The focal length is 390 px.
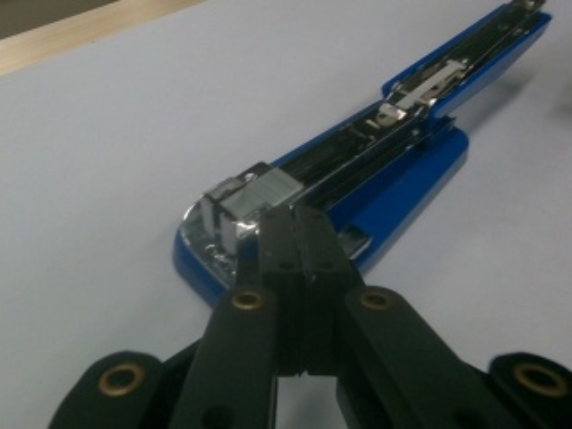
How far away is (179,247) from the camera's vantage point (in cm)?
13.2

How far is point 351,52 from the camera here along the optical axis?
24.6cm

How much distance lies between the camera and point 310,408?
11.1cm

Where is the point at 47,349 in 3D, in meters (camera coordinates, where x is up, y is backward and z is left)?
(-0.042, -0.115, 0.075)

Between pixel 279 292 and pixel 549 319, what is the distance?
10.7 cm

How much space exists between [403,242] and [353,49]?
151 mm

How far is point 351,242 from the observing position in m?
0.120

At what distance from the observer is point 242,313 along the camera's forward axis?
0.218ft

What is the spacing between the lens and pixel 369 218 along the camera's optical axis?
0.471ft

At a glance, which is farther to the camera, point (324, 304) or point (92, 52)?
point (92, 52)

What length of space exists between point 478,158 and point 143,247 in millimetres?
153

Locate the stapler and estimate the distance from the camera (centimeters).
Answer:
(338,179), 13.3 centimeters

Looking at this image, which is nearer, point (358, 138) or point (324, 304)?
point (324, 304)

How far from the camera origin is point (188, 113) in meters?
0.198

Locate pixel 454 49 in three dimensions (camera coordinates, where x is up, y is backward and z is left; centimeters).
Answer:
(7.5, -18.2, -7.6)

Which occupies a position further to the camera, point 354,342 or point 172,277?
point 172,277

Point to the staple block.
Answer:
[254,201]

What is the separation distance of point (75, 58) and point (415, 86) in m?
0.199

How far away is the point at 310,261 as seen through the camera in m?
0.080
